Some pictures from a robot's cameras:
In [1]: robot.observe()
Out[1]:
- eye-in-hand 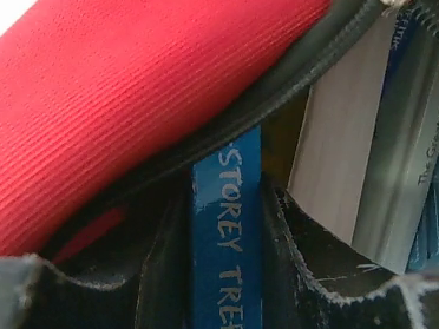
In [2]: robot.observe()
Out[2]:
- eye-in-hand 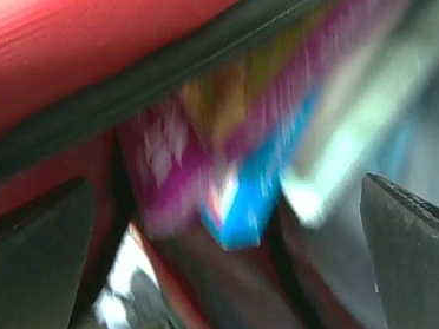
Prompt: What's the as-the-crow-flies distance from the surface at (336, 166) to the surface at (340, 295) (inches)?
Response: 3.1

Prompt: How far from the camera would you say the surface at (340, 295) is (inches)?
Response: 11.0

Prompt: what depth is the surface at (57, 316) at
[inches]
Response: 4.8

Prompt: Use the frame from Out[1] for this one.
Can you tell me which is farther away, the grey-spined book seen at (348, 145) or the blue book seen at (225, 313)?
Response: grey-spined book

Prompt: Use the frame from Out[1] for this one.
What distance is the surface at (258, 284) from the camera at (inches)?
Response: 4.7

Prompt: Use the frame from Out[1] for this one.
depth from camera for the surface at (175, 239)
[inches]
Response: 4.0

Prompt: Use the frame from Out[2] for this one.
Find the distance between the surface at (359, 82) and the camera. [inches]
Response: 10.0

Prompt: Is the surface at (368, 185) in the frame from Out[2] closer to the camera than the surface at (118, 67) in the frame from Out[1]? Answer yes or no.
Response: No.

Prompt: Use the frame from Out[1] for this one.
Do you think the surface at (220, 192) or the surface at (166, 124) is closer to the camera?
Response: surface at (166, 124)

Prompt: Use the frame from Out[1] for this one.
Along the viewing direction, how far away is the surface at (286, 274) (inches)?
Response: 3.2

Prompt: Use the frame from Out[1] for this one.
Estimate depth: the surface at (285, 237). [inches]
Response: 3.7

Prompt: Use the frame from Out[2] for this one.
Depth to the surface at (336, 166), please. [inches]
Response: 10.5

